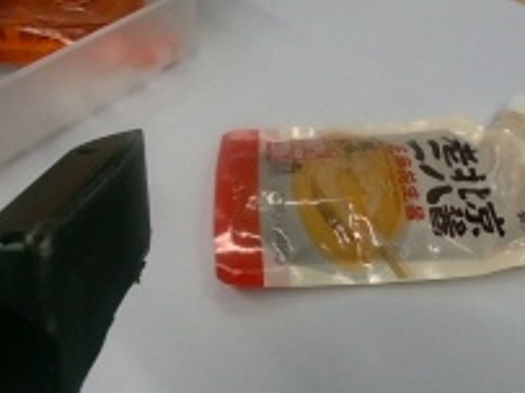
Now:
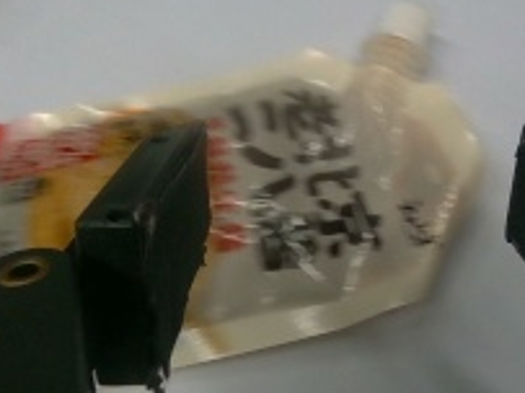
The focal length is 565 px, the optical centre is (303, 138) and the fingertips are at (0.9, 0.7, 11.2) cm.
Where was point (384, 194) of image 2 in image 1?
[506, 205]
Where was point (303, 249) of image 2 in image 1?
[457, 227]
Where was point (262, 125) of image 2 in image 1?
[431, 154]
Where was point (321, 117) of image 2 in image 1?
[467, 156]
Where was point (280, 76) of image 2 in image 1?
[439, 128]
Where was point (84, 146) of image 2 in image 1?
[318, 149]
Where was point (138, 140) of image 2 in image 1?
[354, 151]
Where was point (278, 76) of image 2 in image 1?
[437, 127]
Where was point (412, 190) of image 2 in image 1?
out of view
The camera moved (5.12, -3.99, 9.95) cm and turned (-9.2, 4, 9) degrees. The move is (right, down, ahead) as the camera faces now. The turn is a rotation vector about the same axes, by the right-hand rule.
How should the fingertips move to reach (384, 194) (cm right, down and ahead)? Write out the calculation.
Match in image 1: (506, 205)
Lens distortion: small
With the camera's turn undone = (506, 205) rotated by (9.2, -4, -9) degrees = (463, 85)
Shift in y = 85 - 194 = -109 px
Pixels from centre = 85 - 138 = -53 px
Depth = (focal length * move down - pixels from centre * move ahead) / shift = (565 * (-3.99) - (-53) * 9.95) / (-109) = (-2254.35 - (-527.35)) / (-109) = -1727 / (-109) = 15.8 cm
Right of the camera = (x - centre x) * depth / focal length = (384 - 303) * 15.8 / 565 = 2.3 cm
Down from the camera = (y - centre y) * depth / focal length = (194 - 138) * 15.8 / 565 = 1.6 cm
From the fingertips = (right, down, depth) - fingertips = (2.3, 1.6, 15.8) - (0.9, 0.7, 11.2) = (1.4, 0.9, 4.6) cm
Between the fingers? no
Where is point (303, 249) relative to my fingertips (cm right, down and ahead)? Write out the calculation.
Match in image 1: (457, 227)
Lens distortion: small
With the camera's turn undone = (457, 227) rotated by (9.2, -4, -9) degrees = (419, 114)
Shift in y = 114 - 249 = -135 px
Pixels from centre = 114 - 138 = -24 px
Depth = (focal length * move down - pixels from centre * move ahead) / shift = (565 * (-3.99) - (-24) * 9.95) / (-135) = (-2254.35 - (-238.8)) / (-135) = -2015.55 / (-135) = 14.9 cm
Right of the camera = (x - centre x) * depth / focal length = (303 - 303) * 14.9 / 565 = 0.0 cm
Down from the camera = (y - centre y) * depth / focal length = (249 - 138) * 14.9 / 565 = 2.9 cm
From the fingertips = (right, down, depth) - fingertips = (0.0, 2.9, 14.9) - (0.9, 0.7, 11.2) = (-0.9, 2.2, 3.7) cm
Between the fingers? no
